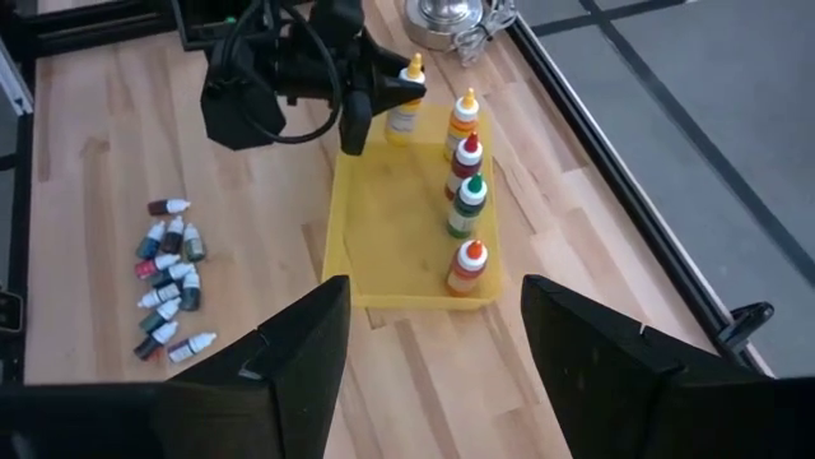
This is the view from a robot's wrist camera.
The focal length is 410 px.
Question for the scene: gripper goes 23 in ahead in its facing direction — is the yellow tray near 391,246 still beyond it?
No
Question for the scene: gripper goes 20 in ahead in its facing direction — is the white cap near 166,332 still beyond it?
No
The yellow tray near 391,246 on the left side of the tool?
Yes
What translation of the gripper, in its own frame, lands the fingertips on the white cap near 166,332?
Left by 10.6 in, down by 8.2 in, forward by 11.0 in
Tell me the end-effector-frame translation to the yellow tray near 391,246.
Left by 1.1 in, down by 5.8 in, forward by 14.7 in
